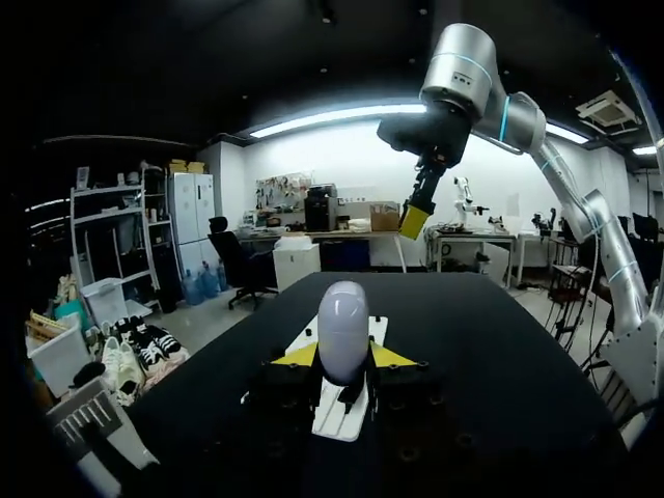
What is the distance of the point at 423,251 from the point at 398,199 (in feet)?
2.767

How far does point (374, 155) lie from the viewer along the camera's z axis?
301.0 cm

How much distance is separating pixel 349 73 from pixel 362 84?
276 mm

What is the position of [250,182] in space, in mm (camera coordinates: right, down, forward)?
(-1795, -1473, 3605)

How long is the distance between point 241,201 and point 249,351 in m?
3.882

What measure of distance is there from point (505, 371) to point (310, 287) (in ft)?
1.929

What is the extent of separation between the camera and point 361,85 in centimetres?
240.9

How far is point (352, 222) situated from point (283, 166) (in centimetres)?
173.0

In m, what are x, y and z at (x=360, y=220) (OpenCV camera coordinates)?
(0.171, -0.522, 2.770)

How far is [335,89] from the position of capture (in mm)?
2499

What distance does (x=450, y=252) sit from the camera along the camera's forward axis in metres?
2.940

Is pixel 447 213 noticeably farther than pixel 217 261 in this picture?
No

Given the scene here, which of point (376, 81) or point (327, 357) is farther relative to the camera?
point (376, 81)

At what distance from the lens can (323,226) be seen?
2.903 metres

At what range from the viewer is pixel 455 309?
472 mm

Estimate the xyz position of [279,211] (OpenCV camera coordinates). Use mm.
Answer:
(-1126, -837, 3471)

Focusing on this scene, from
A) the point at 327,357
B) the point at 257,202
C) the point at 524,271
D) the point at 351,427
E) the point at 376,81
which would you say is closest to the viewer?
the point at 327,357

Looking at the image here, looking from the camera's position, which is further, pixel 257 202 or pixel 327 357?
pixel 257 202

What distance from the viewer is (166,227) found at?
2.335 meters

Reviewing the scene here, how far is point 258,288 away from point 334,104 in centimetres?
276.1

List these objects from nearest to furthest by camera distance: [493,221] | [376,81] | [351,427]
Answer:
1. [351,427]
2. [493,221]
3. [376,81]

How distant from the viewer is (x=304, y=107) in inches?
104.90

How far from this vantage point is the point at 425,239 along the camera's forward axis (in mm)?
2959
